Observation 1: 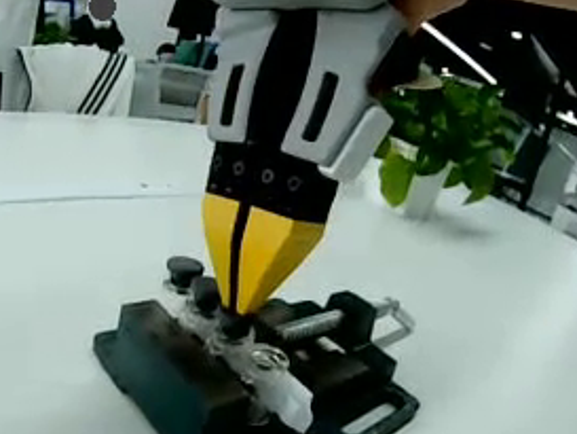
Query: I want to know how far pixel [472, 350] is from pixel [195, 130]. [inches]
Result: Roughly 36.7 inches.
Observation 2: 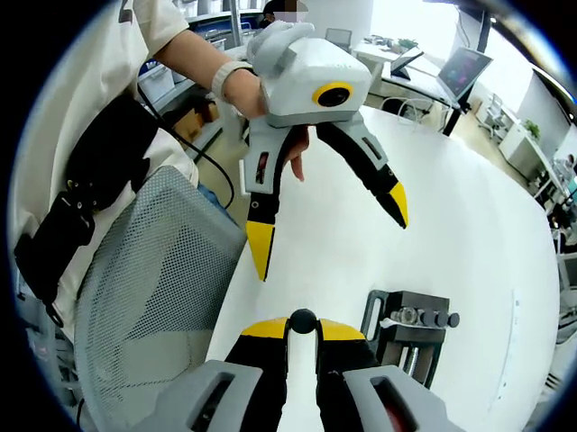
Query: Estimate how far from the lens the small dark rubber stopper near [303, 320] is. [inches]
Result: Roughly 4.7 inches.
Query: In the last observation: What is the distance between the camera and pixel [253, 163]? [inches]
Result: Roughly 5.6 inches.
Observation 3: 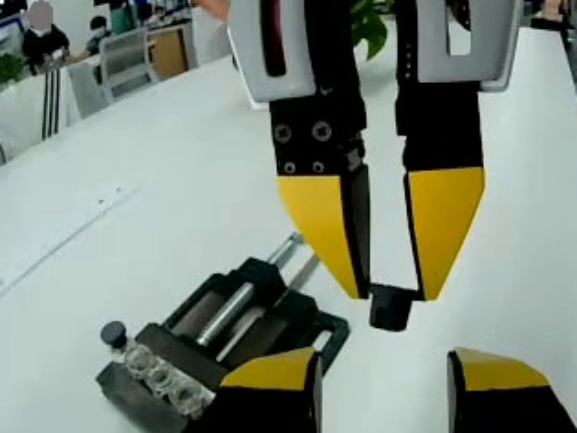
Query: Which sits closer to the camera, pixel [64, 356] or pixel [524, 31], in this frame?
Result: Pixel [64, 356].
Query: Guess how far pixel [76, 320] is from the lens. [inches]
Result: Roughly 13.3 inches.
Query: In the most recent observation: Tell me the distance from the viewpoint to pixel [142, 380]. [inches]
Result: Roughly 8.5 inches.
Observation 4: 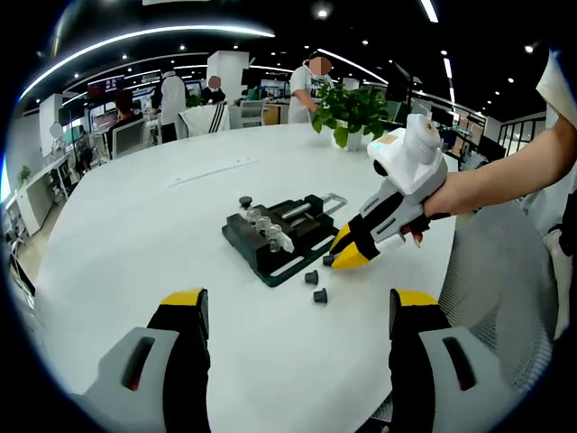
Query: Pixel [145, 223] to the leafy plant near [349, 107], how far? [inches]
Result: Roughly 30.7 inches.
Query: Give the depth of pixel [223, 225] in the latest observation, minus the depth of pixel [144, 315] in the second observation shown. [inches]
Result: 5.5 inches.
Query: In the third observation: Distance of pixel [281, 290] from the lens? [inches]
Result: Roughly 11.4 inches.
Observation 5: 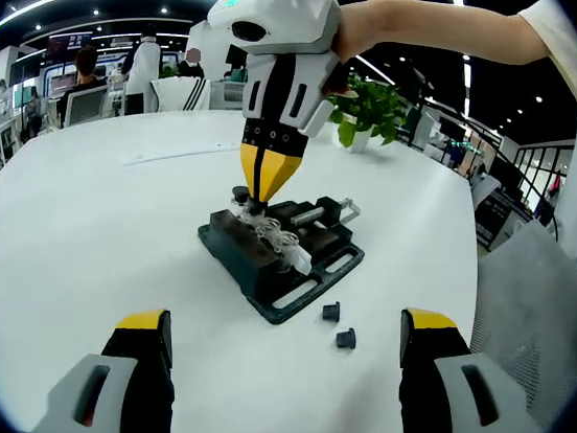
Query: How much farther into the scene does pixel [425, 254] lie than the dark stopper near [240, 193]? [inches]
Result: Roughly 4.1 inches.
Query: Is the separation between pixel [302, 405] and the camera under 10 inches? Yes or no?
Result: Yes.
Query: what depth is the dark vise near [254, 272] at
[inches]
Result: Roughly 6.6 inches.
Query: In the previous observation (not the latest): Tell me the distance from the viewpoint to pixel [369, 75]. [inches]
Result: Roughly 172.1 inches.
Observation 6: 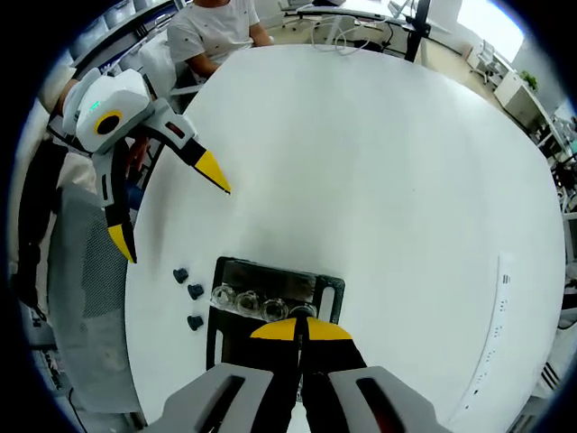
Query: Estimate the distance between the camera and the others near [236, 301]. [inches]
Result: Roughly 5.6 inches.
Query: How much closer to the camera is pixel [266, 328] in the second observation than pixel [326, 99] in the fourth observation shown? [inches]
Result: 24.8 inches.
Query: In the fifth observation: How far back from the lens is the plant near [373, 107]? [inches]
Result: Roughly 25.5 inches.
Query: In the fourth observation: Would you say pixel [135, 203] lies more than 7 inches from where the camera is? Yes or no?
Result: Yes.
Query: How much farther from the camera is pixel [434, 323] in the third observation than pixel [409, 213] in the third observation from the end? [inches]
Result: 3.5 inches.
